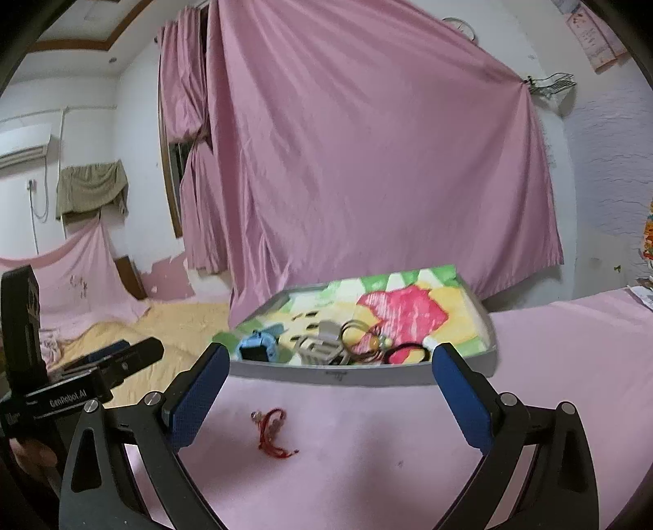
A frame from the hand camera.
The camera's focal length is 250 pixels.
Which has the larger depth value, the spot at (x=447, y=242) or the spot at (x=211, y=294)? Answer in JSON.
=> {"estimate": "spot at (x=211, y=294)"}
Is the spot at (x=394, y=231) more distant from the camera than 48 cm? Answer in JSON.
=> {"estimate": true}
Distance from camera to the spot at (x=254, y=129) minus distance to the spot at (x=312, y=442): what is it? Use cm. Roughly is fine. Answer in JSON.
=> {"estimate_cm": 82}
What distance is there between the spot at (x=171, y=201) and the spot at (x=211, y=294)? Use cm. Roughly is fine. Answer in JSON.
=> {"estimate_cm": 80}
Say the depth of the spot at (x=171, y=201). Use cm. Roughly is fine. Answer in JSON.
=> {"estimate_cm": 159}
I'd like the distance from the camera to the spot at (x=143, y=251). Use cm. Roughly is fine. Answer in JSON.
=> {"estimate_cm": 192}
